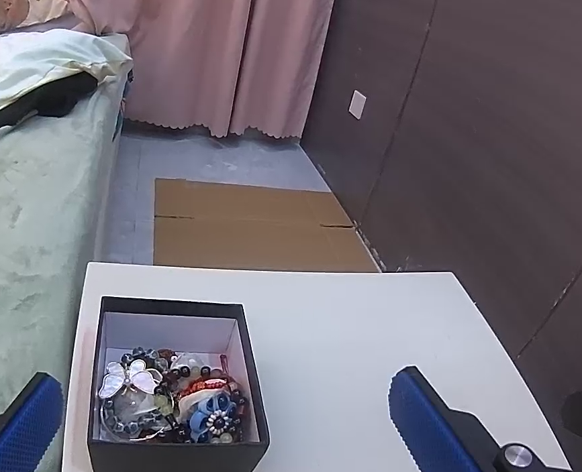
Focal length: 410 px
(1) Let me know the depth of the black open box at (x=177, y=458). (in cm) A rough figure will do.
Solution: roughly 21 cm
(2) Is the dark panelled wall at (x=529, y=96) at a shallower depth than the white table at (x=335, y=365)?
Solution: no
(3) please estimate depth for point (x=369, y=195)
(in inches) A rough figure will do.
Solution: roughly 55 in
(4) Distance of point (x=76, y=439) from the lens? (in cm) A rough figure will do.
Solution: roughly 23 cm
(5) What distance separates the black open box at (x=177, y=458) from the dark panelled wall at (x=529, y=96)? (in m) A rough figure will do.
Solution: roughly 0.92 m
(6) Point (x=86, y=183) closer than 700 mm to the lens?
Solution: yes
